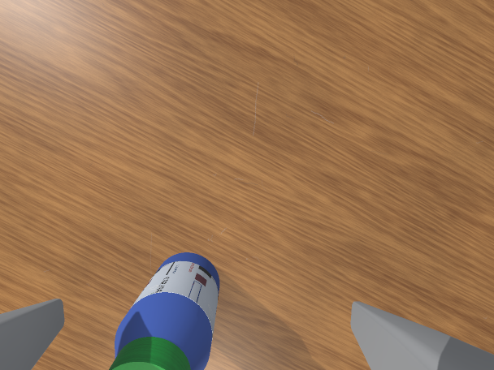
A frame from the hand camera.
EE-frame delta to the bottle: 1.7 centimeters to the left, 1.4 centimeters down, 1.2 centimeters forward
the point at x=392, y=136 vertical displacement from fingertip boresight, wrist camera: 6.4 centimeters up
side shift to align with the point at x=392, y=136: 10.4 centimeters to the right
